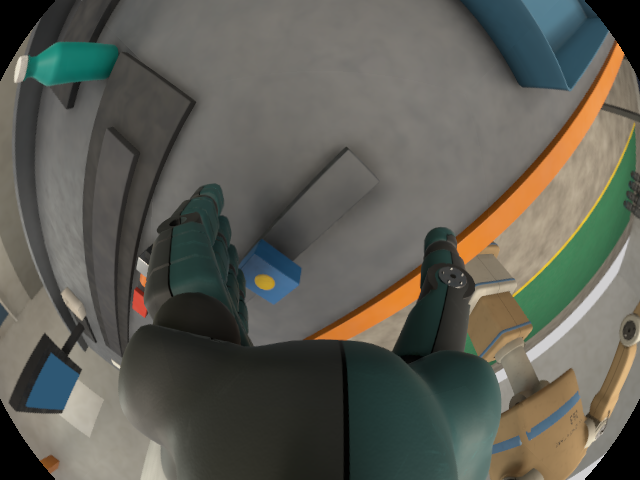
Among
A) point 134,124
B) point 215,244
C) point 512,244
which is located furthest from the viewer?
point 512,244

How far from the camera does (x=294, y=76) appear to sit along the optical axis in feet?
0.595

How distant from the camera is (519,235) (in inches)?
48.96

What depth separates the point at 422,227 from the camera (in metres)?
0.273

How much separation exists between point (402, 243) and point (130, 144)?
0.412m

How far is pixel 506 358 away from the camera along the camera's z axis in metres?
0.457

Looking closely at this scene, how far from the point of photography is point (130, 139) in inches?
7.60

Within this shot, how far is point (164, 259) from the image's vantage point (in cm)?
6.0

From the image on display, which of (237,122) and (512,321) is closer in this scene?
(237,122)

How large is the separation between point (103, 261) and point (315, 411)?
1.803ft

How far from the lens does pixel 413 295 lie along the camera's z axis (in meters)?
0.322

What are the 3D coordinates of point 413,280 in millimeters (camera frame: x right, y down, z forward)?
(143, 62, 304)

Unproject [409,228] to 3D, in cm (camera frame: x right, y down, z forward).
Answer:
(12.1, -1.6, 27.4)

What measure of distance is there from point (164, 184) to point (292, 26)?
0.264m

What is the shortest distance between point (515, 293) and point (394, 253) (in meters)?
2.462

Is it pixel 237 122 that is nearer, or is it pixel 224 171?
pixel 237 122

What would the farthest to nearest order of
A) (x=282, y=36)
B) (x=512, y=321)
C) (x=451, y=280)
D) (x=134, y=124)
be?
(x=512, y=321) > (x=134, y=124) > (x=282, y=36) > (x=451, y=280)

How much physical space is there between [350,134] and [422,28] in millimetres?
166

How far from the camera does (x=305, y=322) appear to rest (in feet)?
1.267

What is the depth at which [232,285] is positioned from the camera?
0.461 feet

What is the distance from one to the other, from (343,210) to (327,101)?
0.403 feet

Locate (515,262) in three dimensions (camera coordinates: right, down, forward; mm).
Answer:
(1793, 206, 1390)

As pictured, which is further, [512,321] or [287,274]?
[512,321]
